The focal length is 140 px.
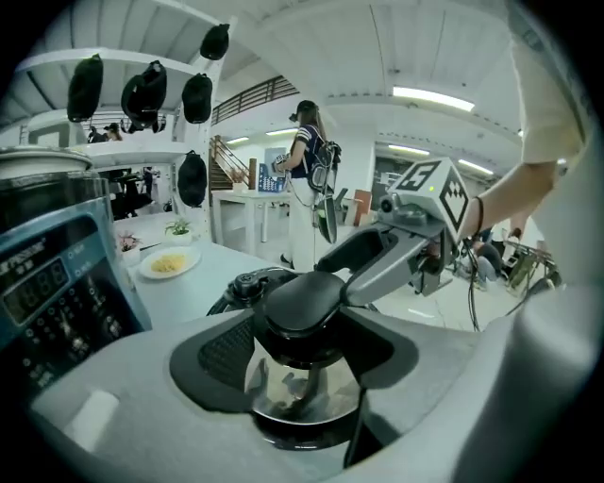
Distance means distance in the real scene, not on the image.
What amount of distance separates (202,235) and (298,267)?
0.932 meters

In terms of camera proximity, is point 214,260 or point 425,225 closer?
point 425,225

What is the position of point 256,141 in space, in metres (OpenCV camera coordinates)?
(-1.437, -3.420, 4.324)

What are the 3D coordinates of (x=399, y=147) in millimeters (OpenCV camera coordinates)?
(2963, -2672, 3190)

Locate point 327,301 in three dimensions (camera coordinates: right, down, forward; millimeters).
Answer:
(24, 50, 109)

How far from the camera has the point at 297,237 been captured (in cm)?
131.6

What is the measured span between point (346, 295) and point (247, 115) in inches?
205.75

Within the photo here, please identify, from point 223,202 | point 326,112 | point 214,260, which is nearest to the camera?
point 214,260

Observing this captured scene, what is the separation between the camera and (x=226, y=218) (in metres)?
1.514

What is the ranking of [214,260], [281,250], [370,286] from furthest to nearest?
1. [281,250]
2. [214,260]
3. [370,286]

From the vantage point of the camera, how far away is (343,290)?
11.7cm

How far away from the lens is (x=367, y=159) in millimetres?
3335

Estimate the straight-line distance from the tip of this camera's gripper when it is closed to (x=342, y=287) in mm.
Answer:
35

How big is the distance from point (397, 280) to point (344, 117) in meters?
4.435

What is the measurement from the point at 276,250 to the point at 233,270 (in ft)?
5.323

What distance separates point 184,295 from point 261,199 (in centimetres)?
100.1

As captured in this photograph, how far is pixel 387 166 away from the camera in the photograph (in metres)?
4.642

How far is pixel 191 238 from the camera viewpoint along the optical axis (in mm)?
384

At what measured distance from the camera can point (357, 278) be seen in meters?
0.117

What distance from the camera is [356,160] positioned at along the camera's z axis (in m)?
3.444

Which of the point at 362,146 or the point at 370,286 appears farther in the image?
the point at 362,146

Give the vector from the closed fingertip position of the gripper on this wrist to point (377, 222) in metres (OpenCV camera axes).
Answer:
(0.106, -0.078, 0.079)

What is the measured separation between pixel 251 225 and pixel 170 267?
882 mm

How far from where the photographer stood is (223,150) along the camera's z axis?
4.172 meters

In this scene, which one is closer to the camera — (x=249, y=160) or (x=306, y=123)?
(x=306, y=123)

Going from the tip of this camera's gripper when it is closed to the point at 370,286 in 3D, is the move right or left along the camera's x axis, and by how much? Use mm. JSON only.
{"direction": "right", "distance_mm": 53}

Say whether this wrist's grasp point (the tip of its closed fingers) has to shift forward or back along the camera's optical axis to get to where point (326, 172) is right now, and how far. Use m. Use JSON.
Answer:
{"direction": "forward", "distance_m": 0.941}
